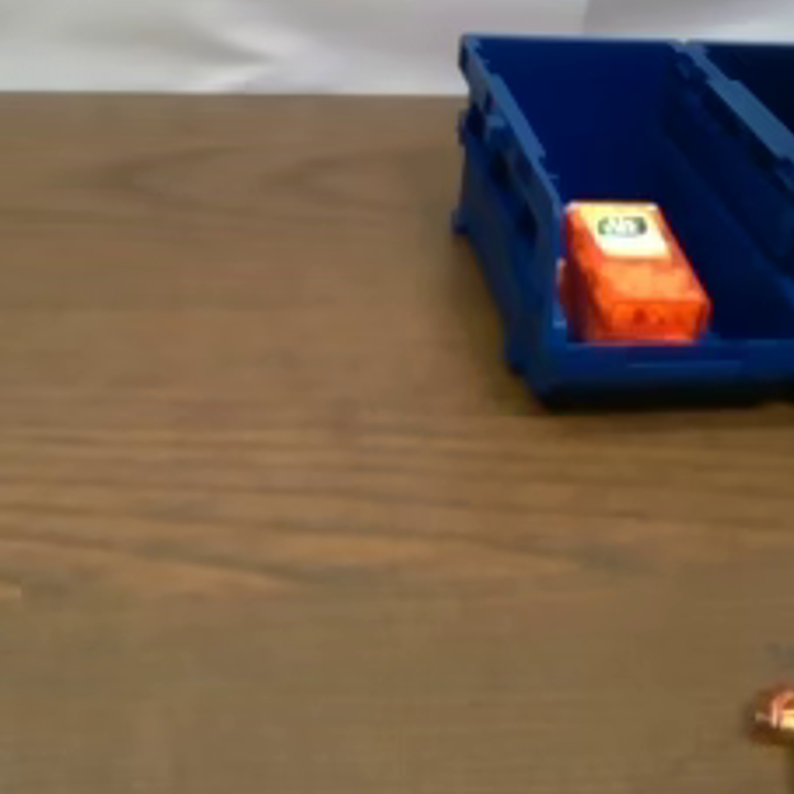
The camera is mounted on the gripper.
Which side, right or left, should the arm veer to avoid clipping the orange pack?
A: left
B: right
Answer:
A: left
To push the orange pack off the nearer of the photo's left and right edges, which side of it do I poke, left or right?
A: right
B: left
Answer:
B: left
